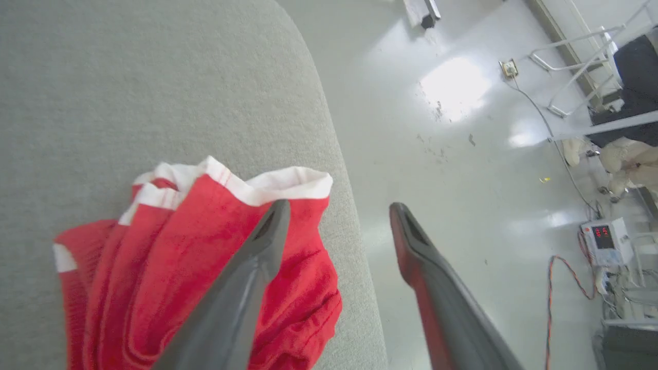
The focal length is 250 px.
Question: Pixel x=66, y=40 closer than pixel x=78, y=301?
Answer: no

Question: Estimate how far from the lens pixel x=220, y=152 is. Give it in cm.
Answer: Close to 20.0 centimetres.

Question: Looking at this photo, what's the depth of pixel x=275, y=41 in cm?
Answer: 27.3 centimetres or so.

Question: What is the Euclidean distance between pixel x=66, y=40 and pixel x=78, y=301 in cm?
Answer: My estimate is 17.0 centimetres.

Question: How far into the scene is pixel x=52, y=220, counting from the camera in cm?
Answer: Looks like 13.4 centimetres.

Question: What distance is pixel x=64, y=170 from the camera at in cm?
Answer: Looks like 14.3 centimetres.

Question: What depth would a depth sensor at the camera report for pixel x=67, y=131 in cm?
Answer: I'd say 14.9 centimetres.

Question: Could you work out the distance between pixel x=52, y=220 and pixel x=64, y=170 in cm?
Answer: Straight line: 3.0 centimetres.

